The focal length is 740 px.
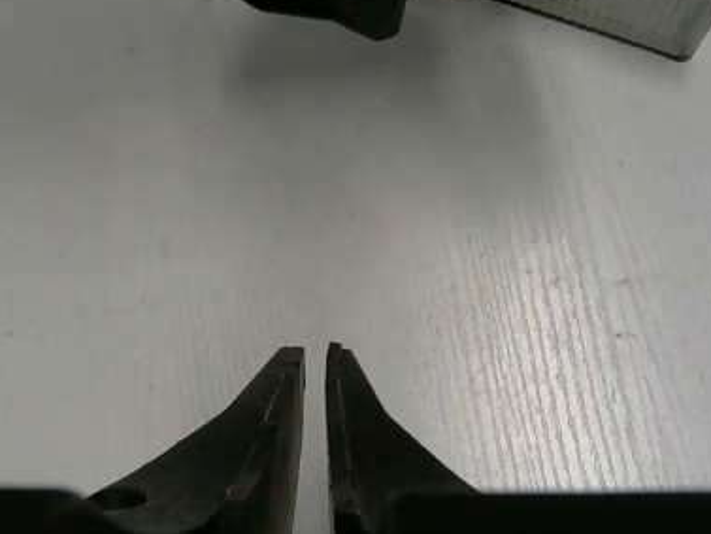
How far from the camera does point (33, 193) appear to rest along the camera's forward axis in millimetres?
342

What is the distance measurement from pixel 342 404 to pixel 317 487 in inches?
7.54

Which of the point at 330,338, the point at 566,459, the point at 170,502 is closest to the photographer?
the point at 170,502

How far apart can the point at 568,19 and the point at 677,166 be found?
0.272 feet

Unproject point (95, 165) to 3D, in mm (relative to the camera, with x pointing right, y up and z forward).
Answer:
(-121, 47, 342)

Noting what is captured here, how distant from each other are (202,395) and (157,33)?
0.177 meters

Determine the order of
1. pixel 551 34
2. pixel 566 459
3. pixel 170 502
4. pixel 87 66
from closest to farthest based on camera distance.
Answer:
pixel 170 502 → pixel 566 459 → pixel 551 34 → pixel 87 66

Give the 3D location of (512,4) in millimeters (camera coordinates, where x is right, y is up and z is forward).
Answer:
(71, 119, 337)

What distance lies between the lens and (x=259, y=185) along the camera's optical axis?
1.076 feet

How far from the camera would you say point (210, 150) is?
0.336 meters

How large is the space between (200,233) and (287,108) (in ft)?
0.226

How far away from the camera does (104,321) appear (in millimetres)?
319

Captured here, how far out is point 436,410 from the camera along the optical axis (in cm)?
29.1

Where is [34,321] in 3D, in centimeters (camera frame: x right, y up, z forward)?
(-14.2, -2.4, 32.4)

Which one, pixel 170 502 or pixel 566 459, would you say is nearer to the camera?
pixel 170 502

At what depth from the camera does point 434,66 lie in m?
0.333

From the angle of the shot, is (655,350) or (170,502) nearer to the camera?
(170,502)

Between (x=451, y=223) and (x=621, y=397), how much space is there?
9.6 centimetres

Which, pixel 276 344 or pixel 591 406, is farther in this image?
pixel 276 344

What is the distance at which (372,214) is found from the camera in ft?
1.041

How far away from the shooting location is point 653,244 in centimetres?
29.8

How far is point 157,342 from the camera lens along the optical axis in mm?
314

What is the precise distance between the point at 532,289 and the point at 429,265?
0.141 ft
